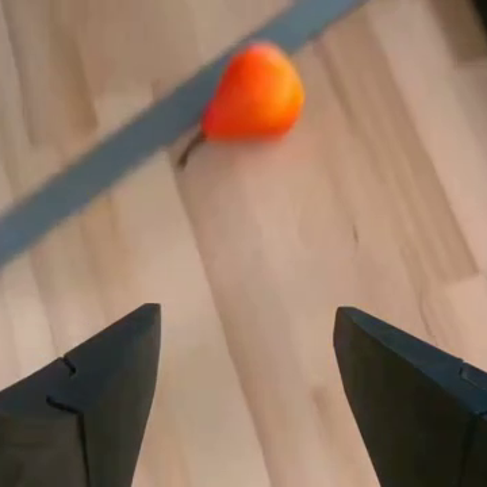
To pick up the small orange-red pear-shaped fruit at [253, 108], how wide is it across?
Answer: Around 0.027m
